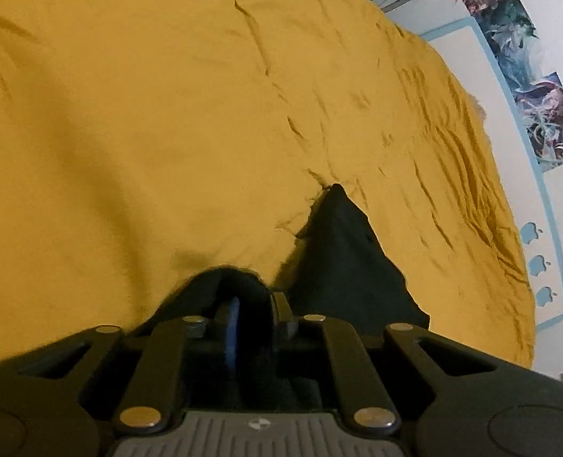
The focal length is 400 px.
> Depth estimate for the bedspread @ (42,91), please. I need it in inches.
About 4.4 inches
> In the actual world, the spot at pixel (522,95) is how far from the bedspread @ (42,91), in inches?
About 81.5 inches
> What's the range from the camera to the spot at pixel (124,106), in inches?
About 6.0 inches
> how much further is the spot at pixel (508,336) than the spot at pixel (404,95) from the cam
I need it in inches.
About 10.2 inches
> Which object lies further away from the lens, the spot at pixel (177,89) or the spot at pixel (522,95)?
The spot at pixel (522,95)
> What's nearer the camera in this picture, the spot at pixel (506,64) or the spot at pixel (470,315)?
The spot at pixel (470,315)
